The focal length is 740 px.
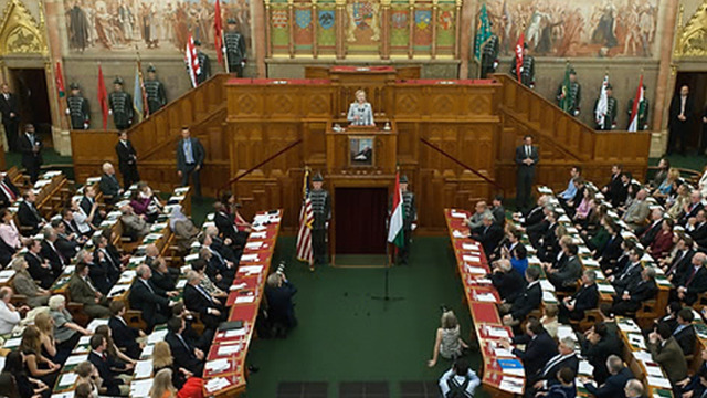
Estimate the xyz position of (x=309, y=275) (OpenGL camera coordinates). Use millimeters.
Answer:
(-941, -1656, -15953)

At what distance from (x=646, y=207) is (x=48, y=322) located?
12401mm

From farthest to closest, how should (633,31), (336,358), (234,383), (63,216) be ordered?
1. (633,31)
2. (63,216)
3. (336,358)
4. (234,383)

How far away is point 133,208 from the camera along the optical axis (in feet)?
55.0

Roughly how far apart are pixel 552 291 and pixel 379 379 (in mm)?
3497

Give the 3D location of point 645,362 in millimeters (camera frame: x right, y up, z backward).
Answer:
(4269, -2381, -10805)

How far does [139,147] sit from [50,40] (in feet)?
17.7

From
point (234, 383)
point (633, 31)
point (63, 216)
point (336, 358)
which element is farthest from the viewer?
point (633, 31)

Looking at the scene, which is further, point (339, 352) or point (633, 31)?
point (633, 31)

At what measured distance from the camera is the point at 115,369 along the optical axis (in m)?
10.9

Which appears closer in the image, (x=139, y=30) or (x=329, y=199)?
(x=329, y=199)

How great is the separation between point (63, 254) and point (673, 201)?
521 inches

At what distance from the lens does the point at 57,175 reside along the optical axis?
18.6 metres

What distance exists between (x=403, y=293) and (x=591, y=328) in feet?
13.8

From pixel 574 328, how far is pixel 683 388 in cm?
286

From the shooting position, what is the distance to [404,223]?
1588 cm

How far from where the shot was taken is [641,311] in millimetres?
13281

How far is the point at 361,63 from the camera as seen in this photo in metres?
21.5

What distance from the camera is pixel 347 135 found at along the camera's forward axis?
52.6 ft

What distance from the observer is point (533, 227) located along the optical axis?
16438 mm

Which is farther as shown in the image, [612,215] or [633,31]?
[633,31]

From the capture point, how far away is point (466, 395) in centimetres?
995

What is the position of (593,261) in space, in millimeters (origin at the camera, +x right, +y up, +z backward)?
(4721, -1226, -14531)
